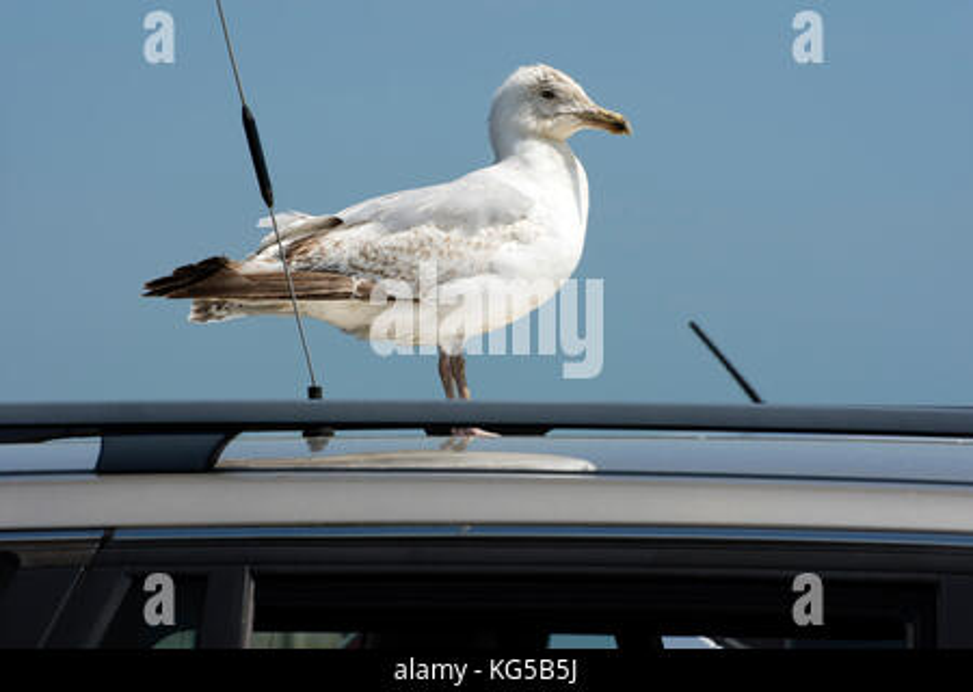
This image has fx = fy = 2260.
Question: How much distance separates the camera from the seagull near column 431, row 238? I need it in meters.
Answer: 2.338 meters

